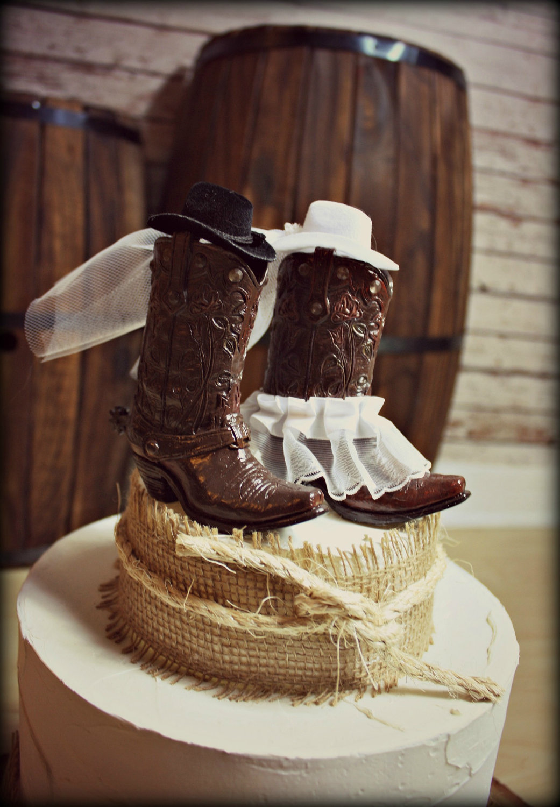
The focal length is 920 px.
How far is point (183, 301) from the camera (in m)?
0.299
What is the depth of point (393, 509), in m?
0.315
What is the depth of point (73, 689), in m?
0.278
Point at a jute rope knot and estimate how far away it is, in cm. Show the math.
Location: (312, 608)
Opposite edges: (119, 546), (500, 688)
Span in pixels = sqrt((500 - 119)^2 + (688 - 546)^2) = 407 px
Real span ≈ 12.4 cm
Distance from the camera = focal length * real span / span in pixels = 920 * 12.4 / 407 = 28.0 cm
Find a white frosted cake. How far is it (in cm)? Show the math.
Location: (256, 727)
Opposite edges: (22, 679), (510, 687)
Span in pixels = sqrt((510 - 22)^2 + (687 - 679)^2) = 488 px
Real span ≈ 15.0 cm
Distance from the camera = focal length * real span / span in pixels = 920 * 15.0 / 488 = 28.3 cm
